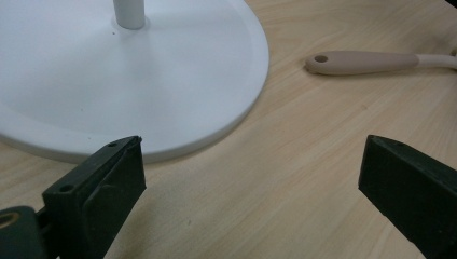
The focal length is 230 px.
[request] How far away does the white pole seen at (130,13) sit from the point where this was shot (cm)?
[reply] 15.2
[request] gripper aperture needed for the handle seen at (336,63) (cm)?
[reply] 1.9
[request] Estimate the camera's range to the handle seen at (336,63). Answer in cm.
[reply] 20.2
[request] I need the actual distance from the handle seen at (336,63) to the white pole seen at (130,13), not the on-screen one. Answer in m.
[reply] 0.166
